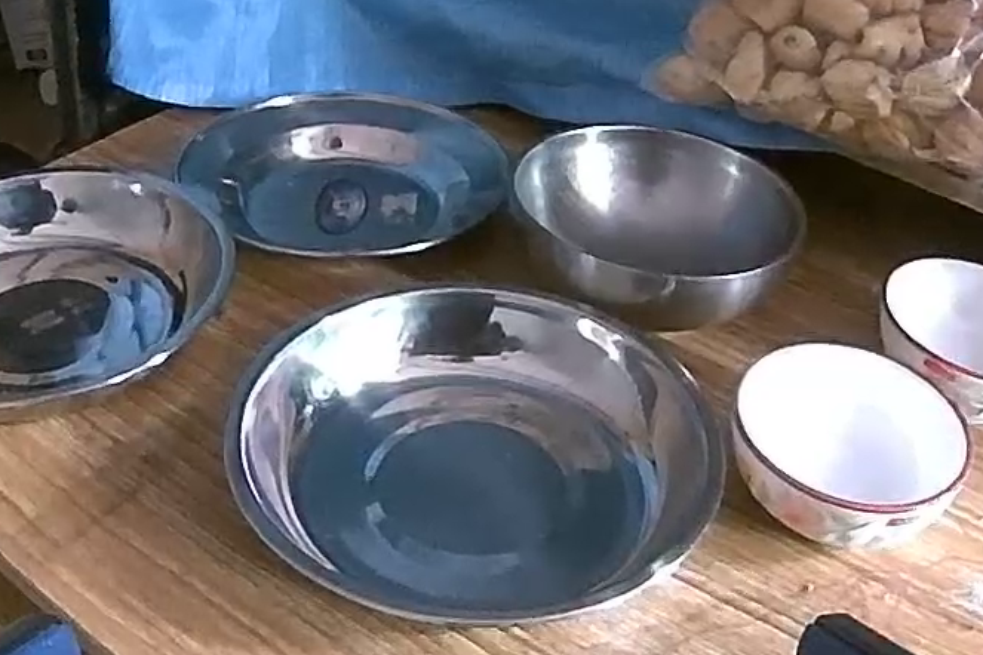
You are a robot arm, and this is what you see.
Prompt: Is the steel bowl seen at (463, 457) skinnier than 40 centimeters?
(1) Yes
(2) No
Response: 1

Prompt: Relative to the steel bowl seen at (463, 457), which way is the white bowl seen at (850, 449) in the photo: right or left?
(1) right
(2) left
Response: 1

